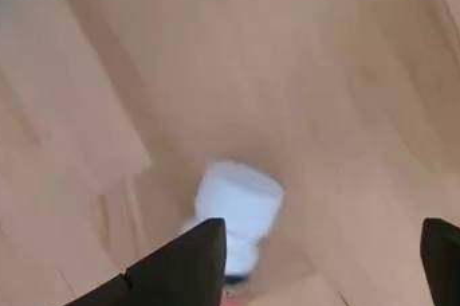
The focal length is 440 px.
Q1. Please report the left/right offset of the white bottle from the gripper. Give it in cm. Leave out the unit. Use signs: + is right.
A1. -2.9

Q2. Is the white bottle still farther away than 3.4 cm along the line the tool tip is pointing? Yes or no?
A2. Yes.

